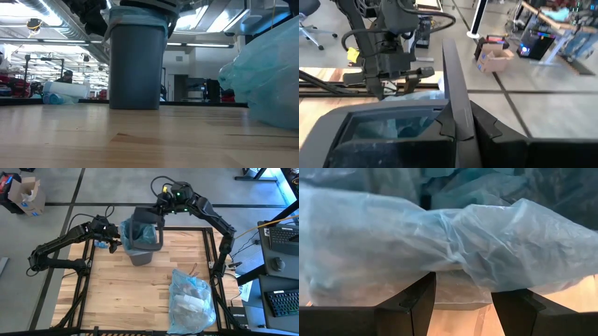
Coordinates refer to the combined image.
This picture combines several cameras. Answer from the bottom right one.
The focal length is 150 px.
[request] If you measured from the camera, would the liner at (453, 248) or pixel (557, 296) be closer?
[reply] The liner at (453, 248)
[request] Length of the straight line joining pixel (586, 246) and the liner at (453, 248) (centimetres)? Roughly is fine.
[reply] 6 cm
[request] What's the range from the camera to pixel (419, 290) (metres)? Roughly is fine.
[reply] 0.08 m
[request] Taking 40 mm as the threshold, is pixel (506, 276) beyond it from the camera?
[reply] Yes
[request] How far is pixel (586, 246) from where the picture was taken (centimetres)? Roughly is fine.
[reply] 7 cm
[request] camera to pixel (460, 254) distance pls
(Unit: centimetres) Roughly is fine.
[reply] 8 cm
